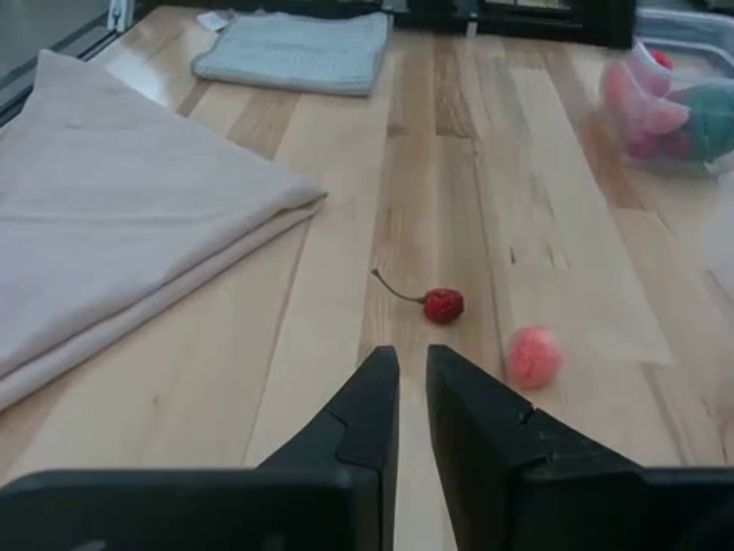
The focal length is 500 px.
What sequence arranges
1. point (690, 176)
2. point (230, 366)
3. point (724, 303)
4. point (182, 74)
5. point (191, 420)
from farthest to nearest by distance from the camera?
point (182, 74)
point (690, 176)
point (724, 303)
point (230, 366)
point (191, 420)

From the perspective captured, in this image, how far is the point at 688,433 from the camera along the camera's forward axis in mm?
238

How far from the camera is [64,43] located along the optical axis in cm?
53.3

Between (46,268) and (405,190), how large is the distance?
239 millimetres

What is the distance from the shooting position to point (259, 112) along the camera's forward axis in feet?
1.471

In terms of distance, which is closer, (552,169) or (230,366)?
(230,366)

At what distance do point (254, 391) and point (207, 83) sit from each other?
359 millimetres

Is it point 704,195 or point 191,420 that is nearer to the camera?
point 191,420

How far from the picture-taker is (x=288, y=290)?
290mm

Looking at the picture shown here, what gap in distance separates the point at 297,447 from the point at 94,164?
36.8 cm

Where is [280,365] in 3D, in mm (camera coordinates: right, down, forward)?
(-44, 46, 252)

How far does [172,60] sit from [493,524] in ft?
1.858

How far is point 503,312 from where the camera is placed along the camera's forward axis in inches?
11.34

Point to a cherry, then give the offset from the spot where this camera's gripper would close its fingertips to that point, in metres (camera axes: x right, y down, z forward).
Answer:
[442, 306], offset (0.032, -0.002, 0.166)

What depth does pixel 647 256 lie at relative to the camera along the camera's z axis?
1.098ft

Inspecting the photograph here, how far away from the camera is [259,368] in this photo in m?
0.249

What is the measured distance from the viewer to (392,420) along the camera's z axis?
73 millimetres

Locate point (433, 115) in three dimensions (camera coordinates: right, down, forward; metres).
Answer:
(0.062, -0.150, 0.466)
